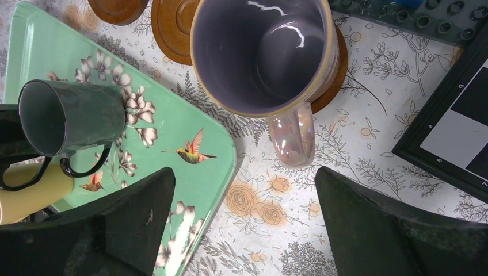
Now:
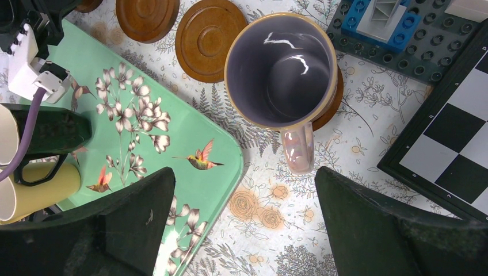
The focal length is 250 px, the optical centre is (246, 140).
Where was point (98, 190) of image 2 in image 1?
[91, 189]
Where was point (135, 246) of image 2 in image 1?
on the gripper
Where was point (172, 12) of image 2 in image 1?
out of view
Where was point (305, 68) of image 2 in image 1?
[301, 38]
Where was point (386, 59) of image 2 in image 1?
[400, 17]
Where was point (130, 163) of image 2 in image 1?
[120, 160]
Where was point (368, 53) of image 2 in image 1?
[377, 12]
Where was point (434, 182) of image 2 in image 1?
[465, 168]
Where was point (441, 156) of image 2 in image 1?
[474, 135]
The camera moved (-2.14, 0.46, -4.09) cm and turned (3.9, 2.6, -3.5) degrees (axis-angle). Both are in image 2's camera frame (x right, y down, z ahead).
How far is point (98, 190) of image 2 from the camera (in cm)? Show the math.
Same point in image 1: (91, 189)
Lens distortion: small
Without the rotation = (91, 189) rotated by (-3.9, -2.6, 3.5) degrees = (69, 198)
Disparity in x = 69 - 98 = -29 px
Pixels from centre = 69 - 246 = -177 px
Depth = (focal length × move right - pixels from centre × move ahead) / disparity = (250 × (-2.14) - (-177) × (-4.09)) / (-29) = (-535 - 723.93) / (-29) = -1258.93 / (-29) = 43.4 cm
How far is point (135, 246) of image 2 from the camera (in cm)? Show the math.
Same point in image 1: it moves with the camera, so can't triangulate
Depth ≈ 9.7 cm
